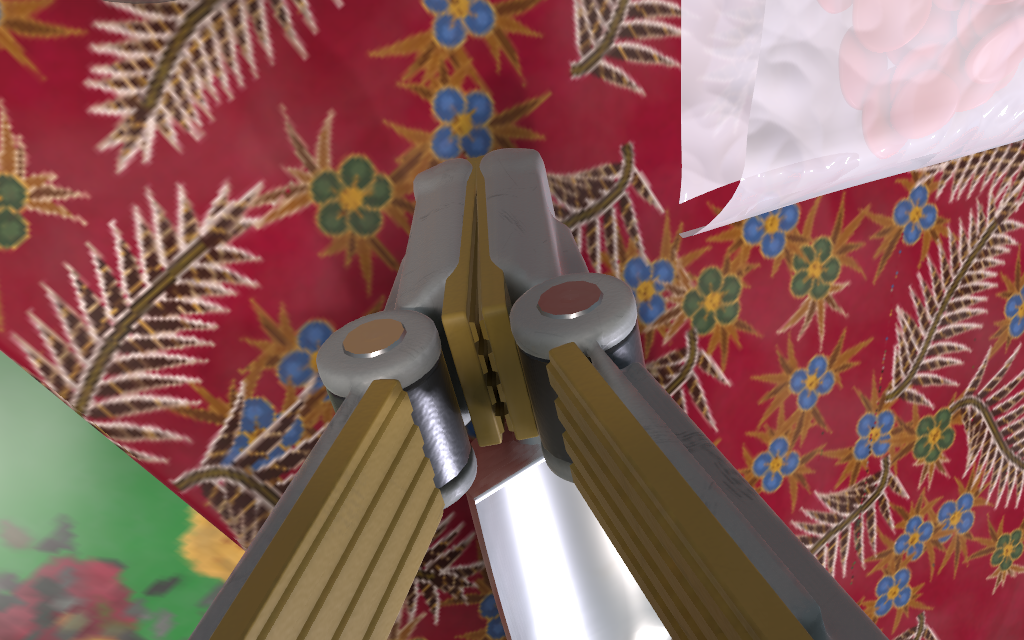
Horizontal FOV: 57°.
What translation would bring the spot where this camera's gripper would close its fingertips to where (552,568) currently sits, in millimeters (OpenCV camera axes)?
(19, 104, 168)

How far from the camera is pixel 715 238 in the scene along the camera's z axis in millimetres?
334

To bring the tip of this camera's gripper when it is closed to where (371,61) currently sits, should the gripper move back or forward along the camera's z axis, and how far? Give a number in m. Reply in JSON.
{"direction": "forward", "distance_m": 0.095}

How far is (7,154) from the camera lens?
0.772 feet

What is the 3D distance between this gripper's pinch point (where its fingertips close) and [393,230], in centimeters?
11.7

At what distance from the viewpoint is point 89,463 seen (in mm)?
1037

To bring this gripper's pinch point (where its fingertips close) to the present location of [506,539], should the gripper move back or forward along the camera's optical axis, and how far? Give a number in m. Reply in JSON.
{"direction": "forward", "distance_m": 0.145}

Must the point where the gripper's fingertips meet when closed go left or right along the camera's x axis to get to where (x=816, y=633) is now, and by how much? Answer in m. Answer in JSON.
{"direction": "right", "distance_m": 0.029}

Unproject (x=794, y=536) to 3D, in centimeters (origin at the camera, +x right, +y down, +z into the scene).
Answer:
(2.8, 2.1, 9.3)

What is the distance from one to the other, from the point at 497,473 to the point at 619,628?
0.378 ft

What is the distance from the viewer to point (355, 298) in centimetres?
28.4

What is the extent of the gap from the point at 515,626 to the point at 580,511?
0.046m

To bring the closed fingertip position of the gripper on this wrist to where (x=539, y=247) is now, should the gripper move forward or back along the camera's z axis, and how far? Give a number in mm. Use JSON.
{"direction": "back", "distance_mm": 30}

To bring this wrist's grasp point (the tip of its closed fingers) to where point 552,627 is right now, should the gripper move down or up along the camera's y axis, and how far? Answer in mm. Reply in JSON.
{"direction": "down", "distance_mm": 126}

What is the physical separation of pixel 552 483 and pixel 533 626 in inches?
2.04

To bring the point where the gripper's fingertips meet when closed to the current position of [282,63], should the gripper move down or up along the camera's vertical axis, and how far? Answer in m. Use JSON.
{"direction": "up", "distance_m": 0.057}

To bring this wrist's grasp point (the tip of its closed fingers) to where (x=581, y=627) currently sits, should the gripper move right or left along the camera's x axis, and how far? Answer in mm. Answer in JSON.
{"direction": "right", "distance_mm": 30}

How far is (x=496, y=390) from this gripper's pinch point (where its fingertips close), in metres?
0.039

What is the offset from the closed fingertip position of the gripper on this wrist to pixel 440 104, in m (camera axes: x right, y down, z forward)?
(-0.017, -0.051, 0.107)

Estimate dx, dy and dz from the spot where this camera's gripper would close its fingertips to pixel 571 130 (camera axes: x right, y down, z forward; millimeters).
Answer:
(23, -47, 127)
